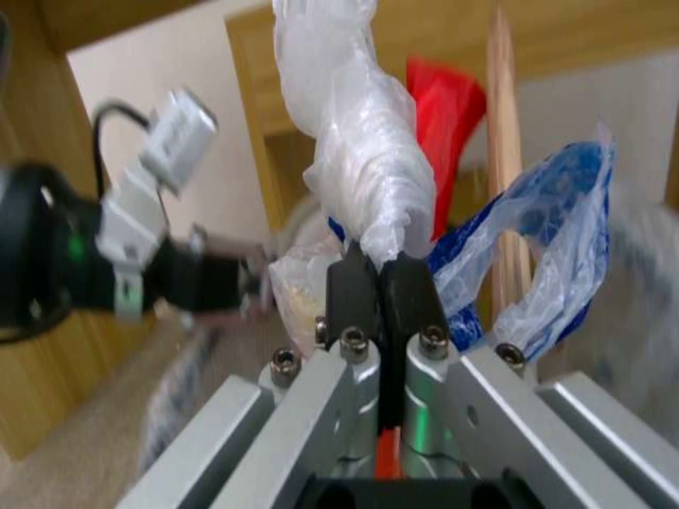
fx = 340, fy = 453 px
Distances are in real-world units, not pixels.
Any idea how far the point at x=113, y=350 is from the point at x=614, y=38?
111.2 cm.
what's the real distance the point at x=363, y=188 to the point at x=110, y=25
81.3 cm.
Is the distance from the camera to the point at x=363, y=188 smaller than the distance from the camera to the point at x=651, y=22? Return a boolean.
True
